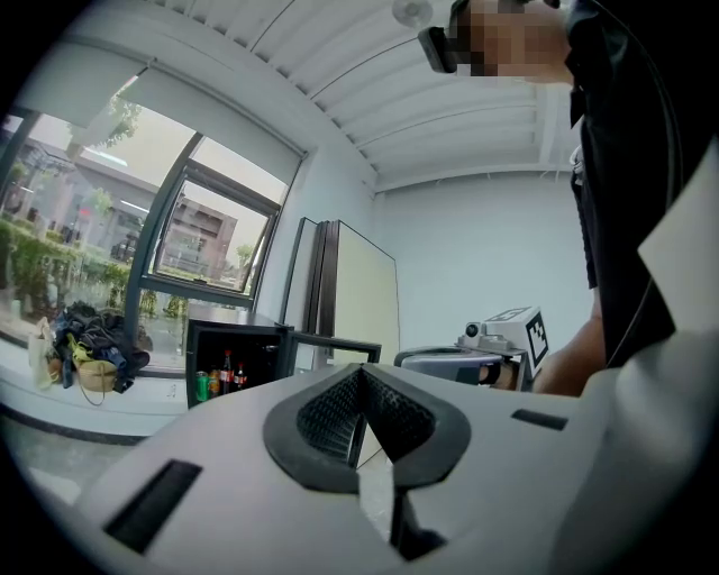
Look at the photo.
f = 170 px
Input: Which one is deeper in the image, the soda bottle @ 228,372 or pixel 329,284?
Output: Farther: pixel 329,284
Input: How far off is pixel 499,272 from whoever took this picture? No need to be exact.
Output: About 123 cm from the camera.
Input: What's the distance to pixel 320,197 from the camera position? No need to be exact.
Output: I'd say 144 cm.
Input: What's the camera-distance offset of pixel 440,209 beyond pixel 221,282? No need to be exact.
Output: The gap is 51 cm.
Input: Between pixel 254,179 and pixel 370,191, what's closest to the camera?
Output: Pixel 254,179.
